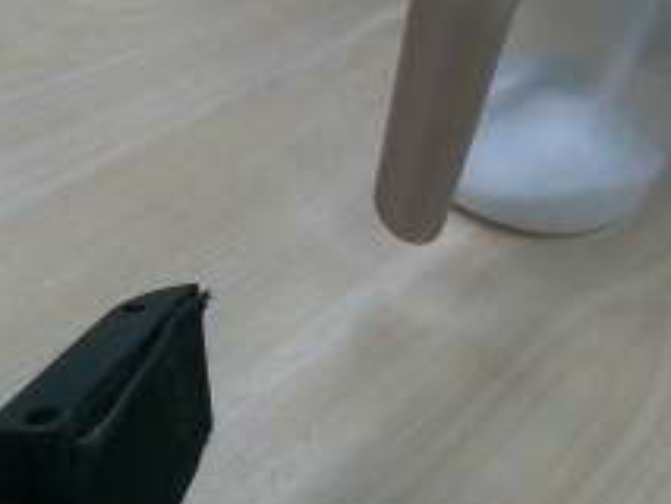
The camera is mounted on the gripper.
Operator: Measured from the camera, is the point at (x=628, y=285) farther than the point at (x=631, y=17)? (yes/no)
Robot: yes
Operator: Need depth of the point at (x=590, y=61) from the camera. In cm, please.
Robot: 13.8 centimetres
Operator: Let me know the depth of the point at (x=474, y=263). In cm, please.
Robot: 17.4 centimetres
